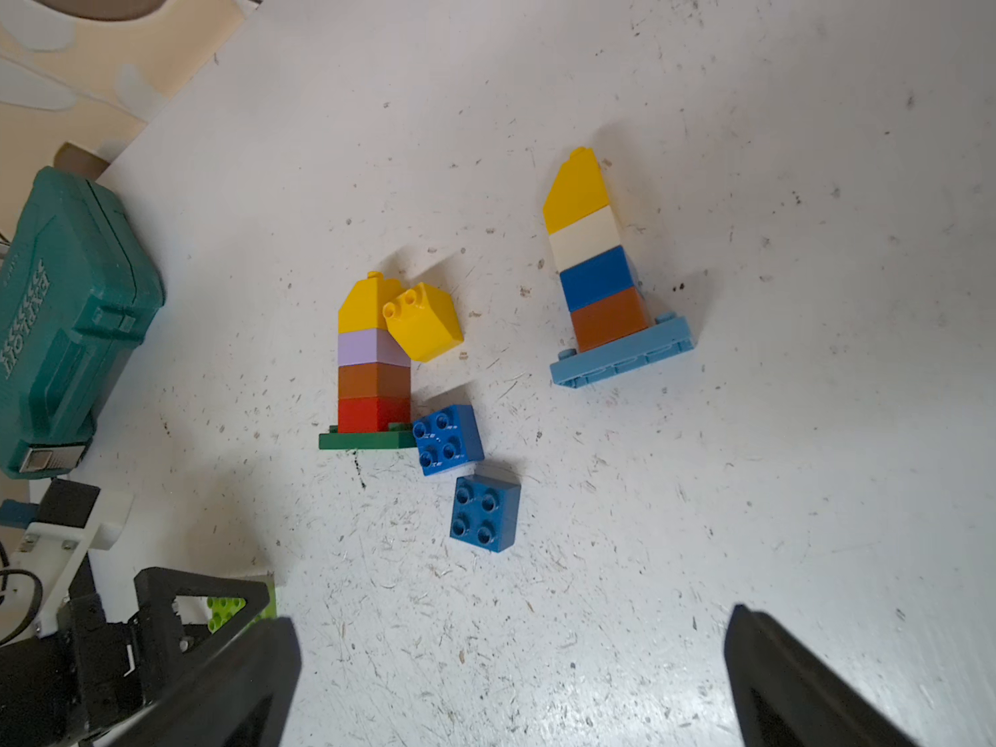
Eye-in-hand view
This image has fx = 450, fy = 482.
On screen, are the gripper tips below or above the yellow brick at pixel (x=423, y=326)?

below

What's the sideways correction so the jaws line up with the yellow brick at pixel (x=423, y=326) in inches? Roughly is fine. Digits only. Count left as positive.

+2

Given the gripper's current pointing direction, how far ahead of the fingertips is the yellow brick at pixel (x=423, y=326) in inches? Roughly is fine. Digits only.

7

